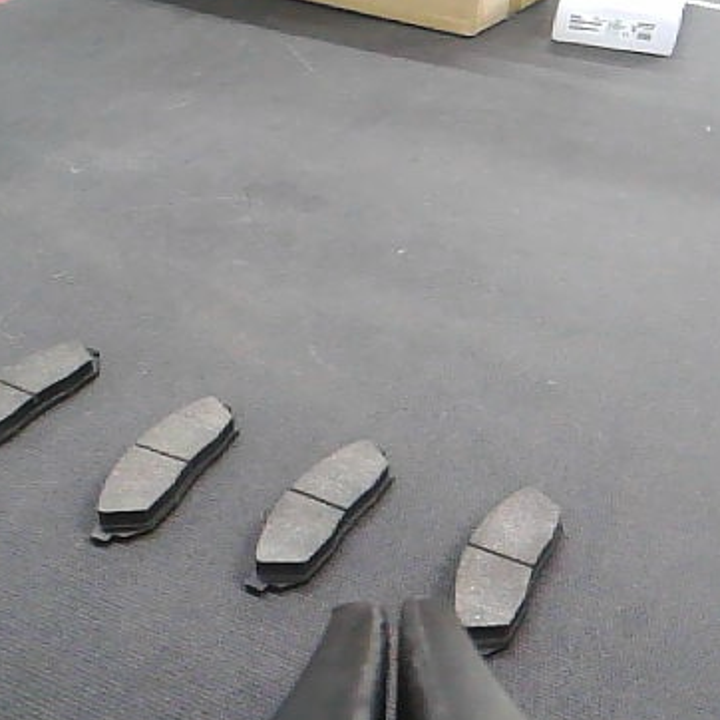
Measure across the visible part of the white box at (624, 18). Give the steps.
Real size ≈ 14.1 cm
Opposite edges: (555, 18), (681, 18)
Apparent size = 681 − 555 = 126 px
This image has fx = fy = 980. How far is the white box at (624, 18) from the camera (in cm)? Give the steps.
Depth = focal length × real size / apparent size = 980 × 14.1 / 126 = 109.7 cm
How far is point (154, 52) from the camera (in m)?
1.039
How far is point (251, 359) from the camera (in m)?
0.588
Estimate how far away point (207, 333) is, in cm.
60.9
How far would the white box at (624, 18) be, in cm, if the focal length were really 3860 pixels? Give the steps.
Depth = focal length × real size / apparent size = 3860 × 14.1 / 126 = 432.0 cm
